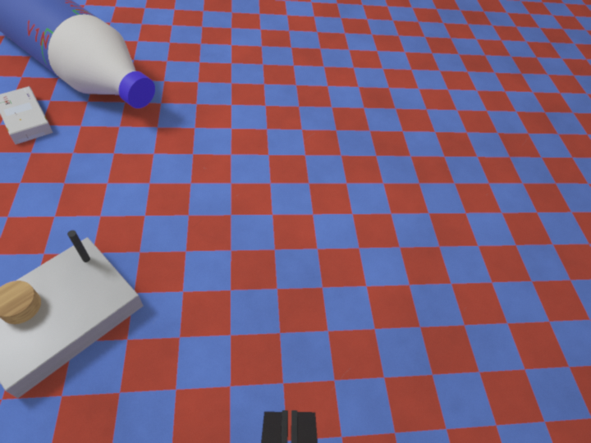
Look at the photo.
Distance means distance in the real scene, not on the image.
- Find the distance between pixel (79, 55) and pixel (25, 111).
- 73 mm
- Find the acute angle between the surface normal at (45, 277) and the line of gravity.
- 0 degrees
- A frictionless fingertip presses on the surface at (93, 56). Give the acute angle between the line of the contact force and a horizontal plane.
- 52 degrees
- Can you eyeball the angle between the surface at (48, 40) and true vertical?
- 37 degrees
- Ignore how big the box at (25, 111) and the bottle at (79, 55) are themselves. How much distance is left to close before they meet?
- 25 mm
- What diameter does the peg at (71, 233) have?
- 5 mm
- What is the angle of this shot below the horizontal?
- 54 degrees
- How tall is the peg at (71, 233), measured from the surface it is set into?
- 34 mm
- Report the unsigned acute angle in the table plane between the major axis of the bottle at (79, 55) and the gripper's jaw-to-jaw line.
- 39 degrees
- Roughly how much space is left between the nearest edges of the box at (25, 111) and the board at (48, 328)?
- 140 mm
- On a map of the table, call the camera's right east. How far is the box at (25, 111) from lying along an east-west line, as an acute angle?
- 56 degrees
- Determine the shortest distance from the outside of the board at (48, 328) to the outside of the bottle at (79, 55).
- 136 mm
